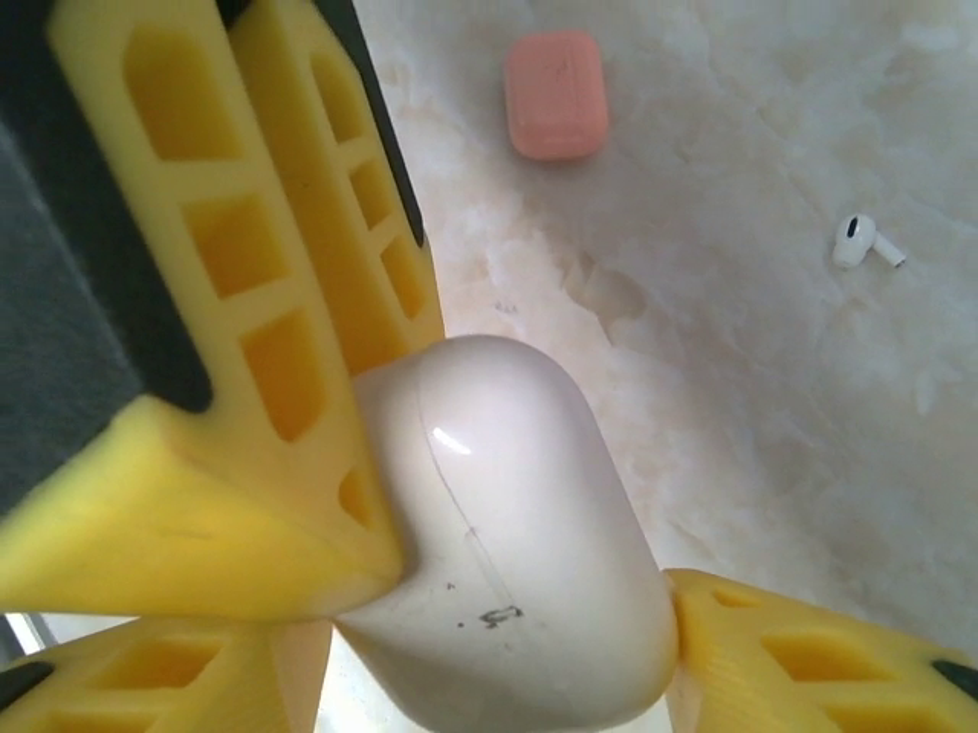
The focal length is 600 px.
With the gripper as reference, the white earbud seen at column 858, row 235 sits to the right.
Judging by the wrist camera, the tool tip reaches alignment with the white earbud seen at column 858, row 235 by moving up.
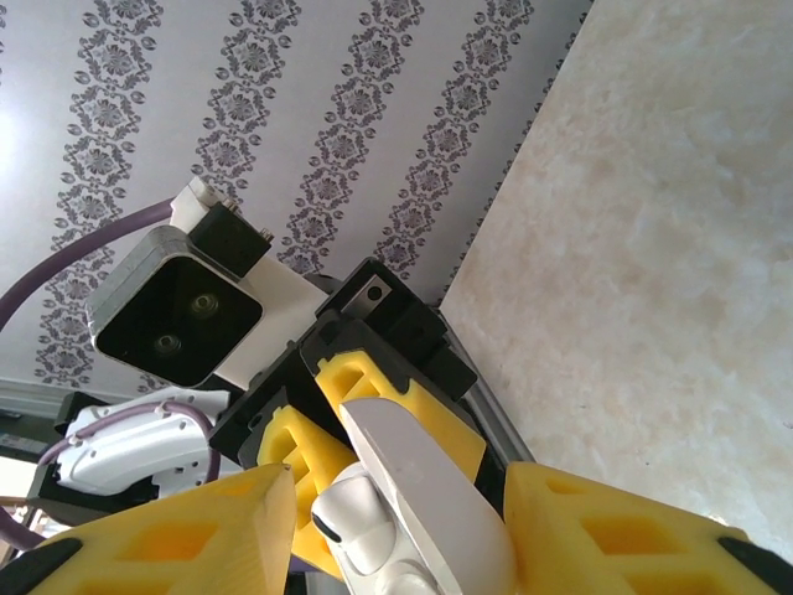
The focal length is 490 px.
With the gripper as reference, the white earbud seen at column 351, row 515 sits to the left.
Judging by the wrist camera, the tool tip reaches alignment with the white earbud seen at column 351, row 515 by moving down.
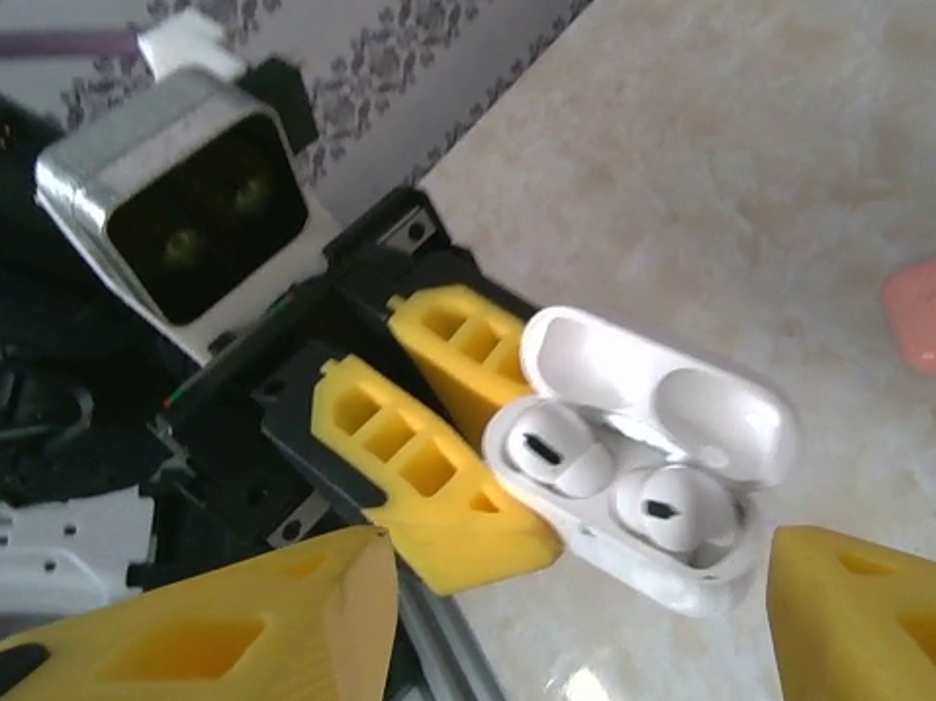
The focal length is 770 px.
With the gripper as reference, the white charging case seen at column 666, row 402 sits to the right.
